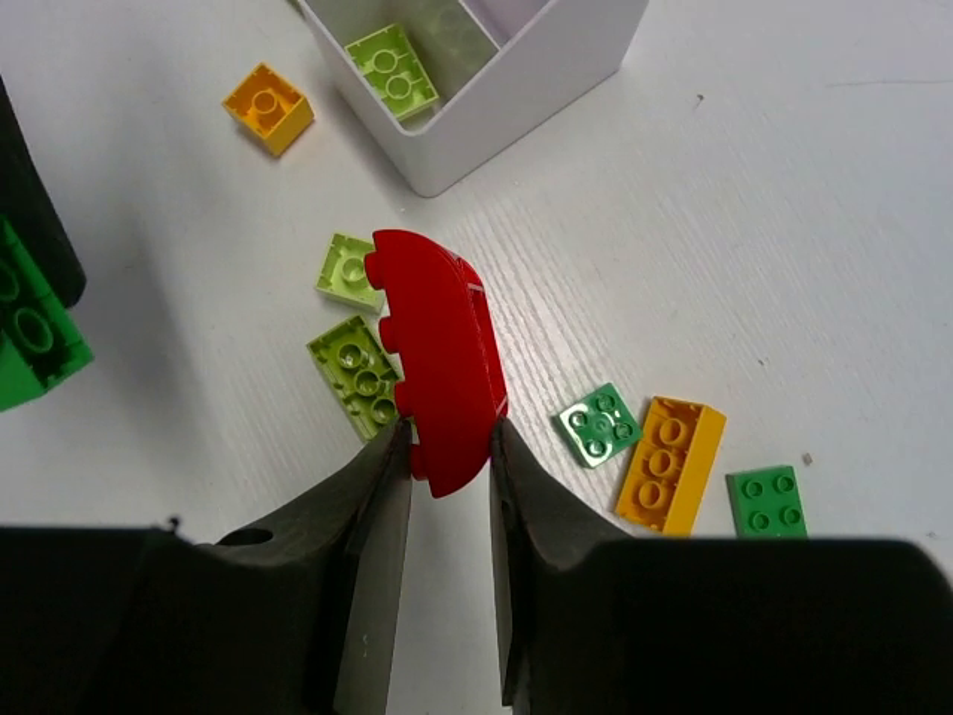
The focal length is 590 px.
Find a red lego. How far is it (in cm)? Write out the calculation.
Pixel: (438, 326)
Edges: (413, 232), (470, 479)
Size in the image = √((470 − 413)² + (479 − 232)²) = 253 px
Physical size ≈ 5.9 cm
Depth = focal length × physical size / size in the image = 590 × 5.9 / 253 = 13.8 cm
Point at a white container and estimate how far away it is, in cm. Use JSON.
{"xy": [508, 63], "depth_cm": 24.1}
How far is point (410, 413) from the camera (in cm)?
13.7
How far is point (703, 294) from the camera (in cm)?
31.4
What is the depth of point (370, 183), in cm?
32.1
